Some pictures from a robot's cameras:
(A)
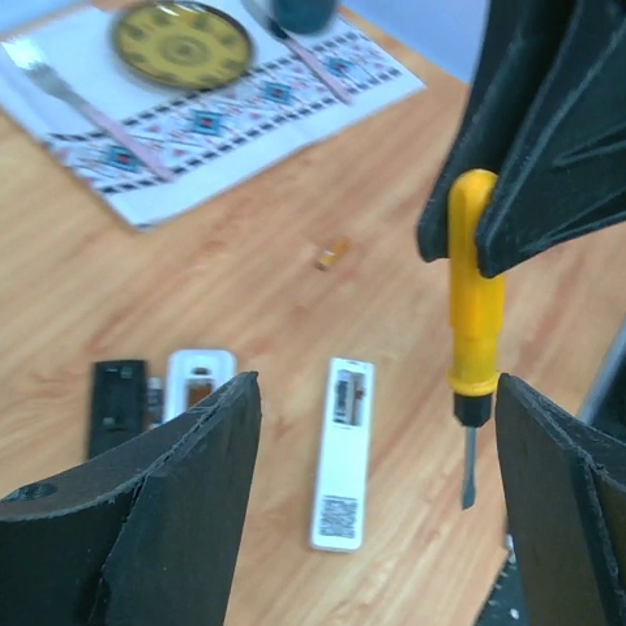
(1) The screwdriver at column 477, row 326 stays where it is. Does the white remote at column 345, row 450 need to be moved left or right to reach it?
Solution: right
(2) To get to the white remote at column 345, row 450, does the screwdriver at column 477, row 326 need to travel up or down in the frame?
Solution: down
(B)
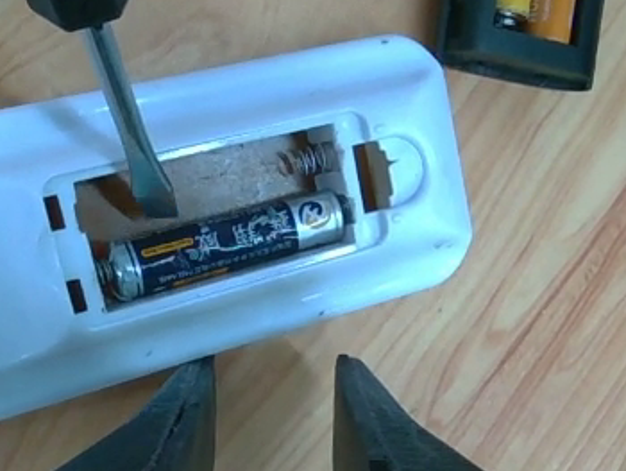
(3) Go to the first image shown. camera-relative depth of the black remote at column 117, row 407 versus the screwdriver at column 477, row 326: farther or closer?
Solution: farther
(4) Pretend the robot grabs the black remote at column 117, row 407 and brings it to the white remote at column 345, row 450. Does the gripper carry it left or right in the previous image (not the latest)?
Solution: right
